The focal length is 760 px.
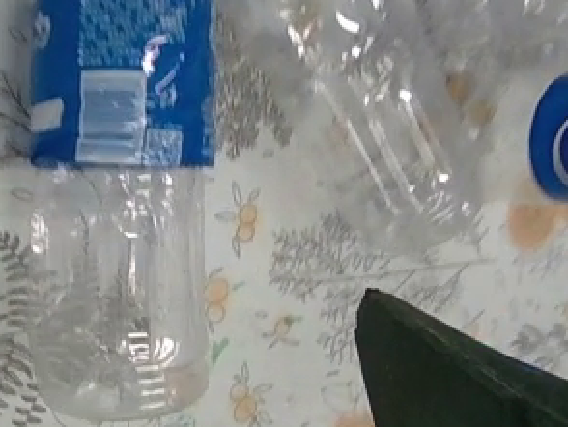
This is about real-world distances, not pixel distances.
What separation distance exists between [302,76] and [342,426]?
17.7cm

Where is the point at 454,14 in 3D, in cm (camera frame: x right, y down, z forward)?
(8.4, -10.0, 40.1)

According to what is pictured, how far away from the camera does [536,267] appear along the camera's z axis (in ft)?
1.543

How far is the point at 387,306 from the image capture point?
14.2 centimetres

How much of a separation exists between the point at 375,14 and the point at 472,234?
0.448 ft

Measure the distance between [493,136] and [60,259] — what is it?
0.250 meters

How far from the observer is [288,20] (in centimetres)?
33.9

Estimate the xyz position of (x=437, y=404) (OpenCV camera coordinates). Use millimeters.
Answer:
(22, 28, 116)

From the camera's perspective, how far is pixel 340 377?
15.32 inches

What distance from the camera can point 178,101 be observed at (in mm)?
250

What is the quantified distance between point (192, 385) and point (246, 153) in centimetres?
10.5

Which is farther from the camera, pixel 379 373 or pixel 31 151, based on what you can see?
pixel 31 151

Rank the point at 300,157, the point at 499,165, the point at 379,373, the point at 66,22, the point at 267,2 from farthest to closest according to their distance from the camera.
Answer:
the point at 499,165 → the point at 300,157 → the point at 267,2 → the point at 66,22 → the point at 379,373

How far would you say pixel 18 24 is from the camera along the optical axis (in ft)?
0.870

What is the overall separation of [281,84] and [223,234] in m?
0.072

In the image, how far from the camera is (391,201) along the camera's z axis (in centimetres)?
39.2

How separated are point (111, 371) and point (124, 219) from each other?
6.4 centimetres

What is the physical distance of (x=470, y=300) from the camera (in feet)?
1.443

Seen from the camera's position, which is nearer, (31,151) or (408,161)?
(31,151)

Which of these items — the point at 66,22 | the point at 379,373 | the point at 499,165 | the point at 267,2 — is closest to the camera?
the point at 379,373

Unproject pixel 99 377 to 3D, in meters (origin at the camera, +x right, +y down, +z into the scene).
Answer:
(-0.076, 0.068, 0.305)

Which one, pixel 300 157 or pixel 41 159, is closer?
pixel 41 159

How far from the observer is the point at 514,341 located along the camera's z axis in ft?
1.541
